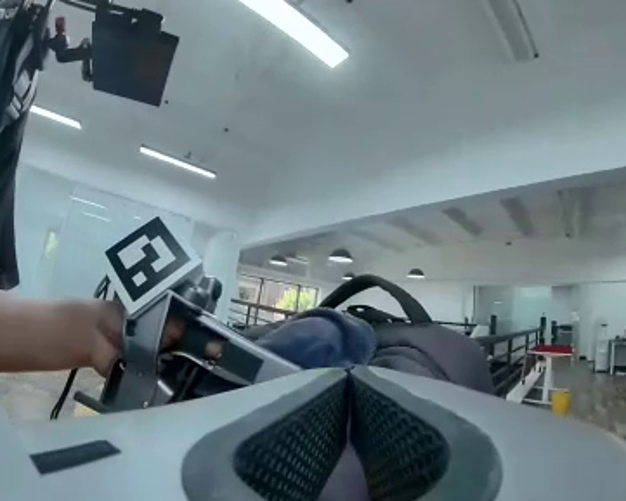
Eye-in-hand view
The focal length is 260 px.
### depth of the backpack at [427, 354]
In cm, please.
approximately 19.6 centimeters

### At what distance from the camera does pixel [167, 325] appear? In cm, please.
approximately 17.9 centimeters

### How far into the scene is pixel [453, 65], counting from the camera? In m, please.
approximately 2.082 meters

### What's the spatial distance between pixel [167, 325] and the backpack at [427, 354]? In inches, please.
approximately 7.9 inches

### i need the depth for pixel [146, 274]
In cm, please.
approximately 18.1 centimeters

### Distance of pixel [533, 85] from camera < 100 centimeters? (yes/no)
no

